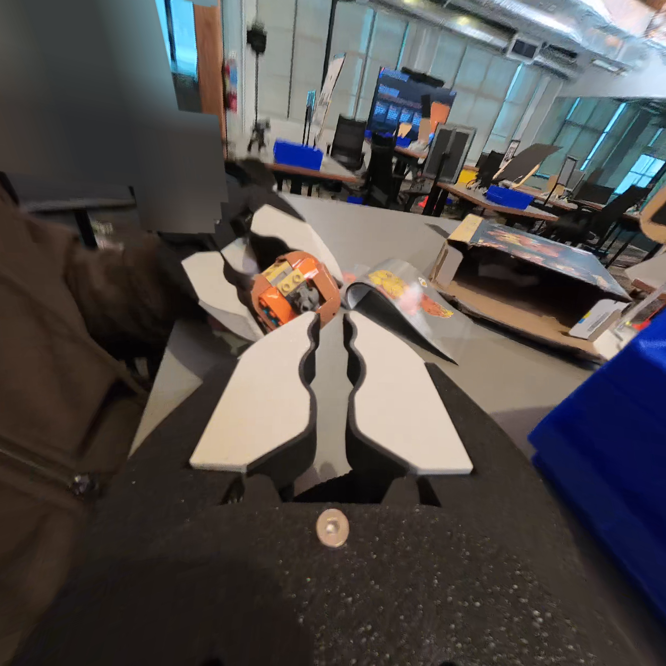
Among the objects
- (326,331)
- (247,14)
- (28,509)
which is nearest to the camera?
(28,509)

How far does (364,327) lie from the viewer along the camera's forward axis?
114 millimetres

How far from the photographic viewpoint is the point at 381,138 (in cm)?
215.0

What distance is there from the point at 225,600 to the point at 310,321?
89mm

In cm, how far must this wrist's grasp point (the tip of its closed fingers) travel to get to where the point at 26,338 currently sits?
17.8

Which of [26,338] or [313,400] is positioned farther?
[26,338]

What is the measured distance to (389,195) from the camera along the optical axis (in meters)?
2.25

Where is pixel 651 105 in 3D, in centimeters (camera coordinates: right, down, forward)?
(560.9, -400.9, 491.9)

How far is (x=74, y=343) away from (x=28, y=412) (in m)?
0.06

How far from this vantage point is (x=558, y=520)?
5.6 cm

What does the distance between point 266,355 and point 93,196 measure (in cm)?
81.8

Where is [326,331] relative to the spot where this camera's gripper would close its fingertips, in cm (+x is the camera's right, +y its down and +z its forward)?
(-0.7, 0.6, 18.0)

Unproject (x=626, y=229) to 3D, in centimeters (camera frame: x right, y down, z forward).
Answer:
(333.9, -117.9, 318.1)

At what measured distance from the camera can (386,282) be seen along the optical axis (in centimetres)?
35.2

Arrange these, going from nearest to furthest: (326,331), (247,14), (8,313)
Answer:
(8,313) < (326,331) < (247,14)

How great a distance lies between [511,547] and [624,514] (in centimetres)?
19.2

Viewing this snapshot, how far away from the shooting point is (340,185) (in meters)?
1.98

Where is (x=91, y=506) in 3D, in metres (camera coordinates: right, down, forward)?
(-0.135, 0.097, 0.156)

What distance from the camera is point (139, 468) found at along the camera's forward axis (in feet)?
0.20

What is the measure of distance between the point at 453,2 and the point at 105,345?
21.960ft

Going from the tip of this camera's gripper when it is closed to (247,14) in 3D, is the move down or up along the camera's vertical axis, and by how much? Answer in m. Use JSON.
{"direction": "up", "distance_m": 5.548}

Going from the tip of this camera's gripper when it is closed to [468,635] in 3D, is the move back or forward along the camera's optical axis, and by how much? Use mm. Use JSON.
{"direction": "back", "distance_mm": 105}

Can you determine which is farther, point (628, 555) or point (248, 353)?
point (628, 555)

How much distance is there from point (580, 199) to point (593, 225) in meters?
1.38

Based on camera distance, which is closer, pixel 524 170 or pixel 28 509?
pixel 28 509

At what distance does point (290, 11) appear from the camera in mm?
4994

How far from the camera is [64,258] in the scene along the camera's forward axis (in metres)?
0.26
